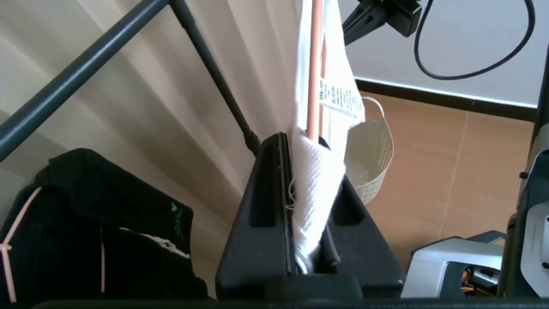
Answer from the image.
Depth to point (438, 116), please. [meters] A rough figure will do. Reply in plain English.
Relative to the camera, point (438, 116) sits at a depth of 1.44 meters.

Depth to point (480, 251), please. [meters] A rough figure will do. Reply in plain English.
Relative to the camera, point (480, 251) sits at a depth of 0.90 meters.

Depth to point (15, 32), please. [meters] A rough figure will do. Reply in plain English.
Relative to the camera, point (15, 32) sits at a depth of 0.28 meters.

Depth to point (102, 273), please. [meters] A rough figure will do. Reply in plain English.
Relative to the camera, point (102, 273) sits at a depth of 0.40 meters.

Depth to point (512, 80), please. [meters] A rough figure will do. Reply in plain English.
Relative to the camera, point (512, 80) sits at a depth of 1.20 meters.

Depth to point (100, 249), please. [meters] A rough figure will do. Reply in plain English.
Relative to the camera, point (100, 249) sits at a depth of 0.41 meters.

